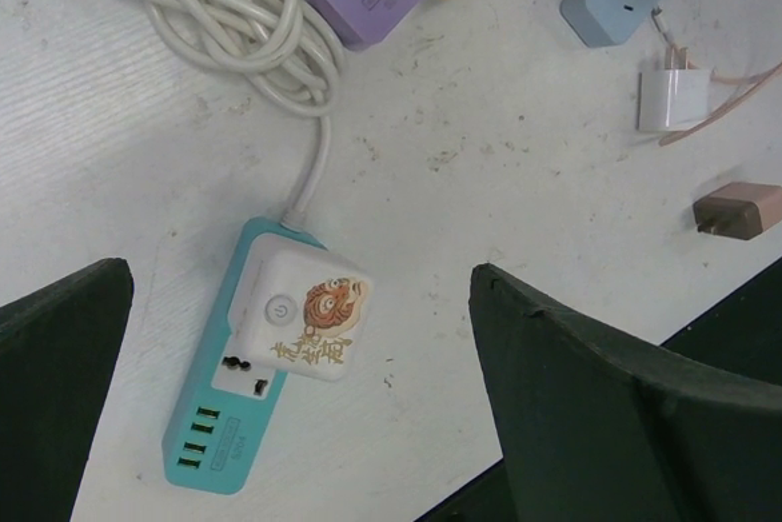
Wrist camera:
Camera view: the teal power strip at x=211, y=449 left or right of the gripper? Left
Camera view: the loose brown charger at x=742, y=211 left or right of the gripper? Right
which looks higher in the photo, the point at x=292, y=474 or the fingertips The fingertips
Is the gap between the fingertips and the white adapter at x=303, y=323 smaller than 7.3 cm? Nope
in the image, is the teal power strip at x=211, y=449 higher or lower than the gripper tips Lower
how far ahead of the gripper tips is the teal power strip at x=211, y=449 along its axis Approx. 2.0 cm
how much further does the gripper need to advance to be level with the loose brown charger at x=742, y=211 Approx. 18.1 cm
